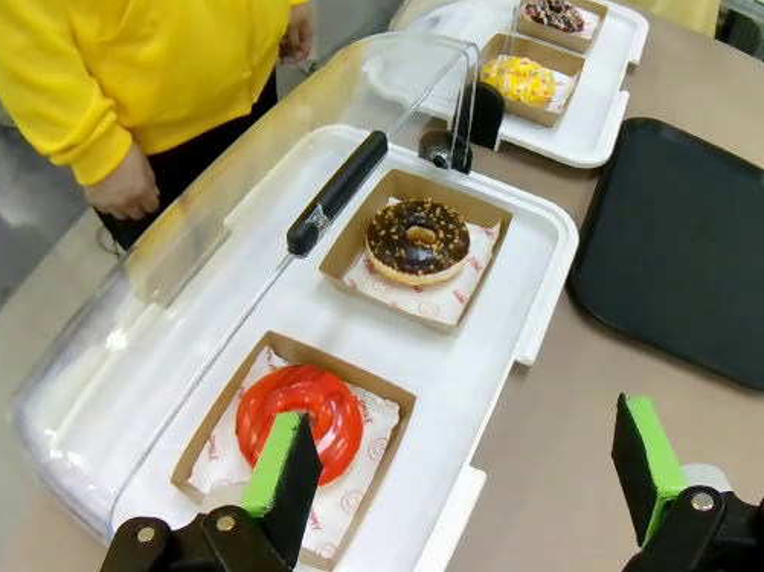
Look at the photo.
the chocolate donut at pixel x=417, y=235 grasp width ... 9.1 centimeters
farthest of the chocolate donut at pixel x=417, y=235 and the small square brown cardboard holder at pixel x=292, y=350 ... The chocolate donut
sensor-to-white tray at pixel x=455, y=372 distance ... 44.6 centimeters
